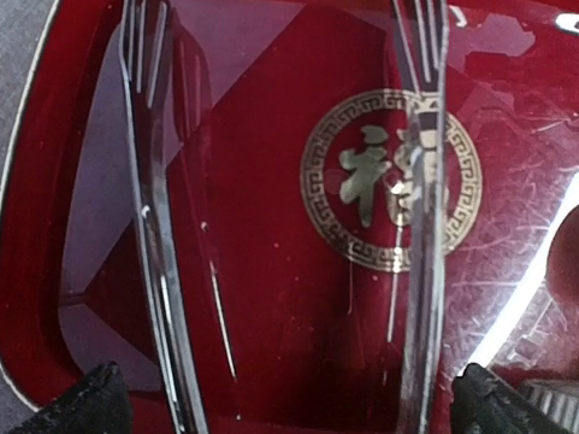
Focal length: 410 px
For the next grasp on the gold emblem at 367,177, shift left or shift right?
Right
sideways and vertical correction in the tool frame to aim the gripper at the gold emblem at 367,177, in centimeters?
2.2 centimetres to the right; 3.9 centimetres up
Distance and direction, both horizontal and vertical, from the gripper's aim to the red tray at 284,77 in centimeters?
0.2 centimetres to the left; 6.4 centimetres up
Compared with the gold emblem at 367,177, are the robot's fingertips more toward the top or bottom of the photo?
Bottom
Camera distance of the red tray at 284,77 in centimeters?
12.6 centimetres
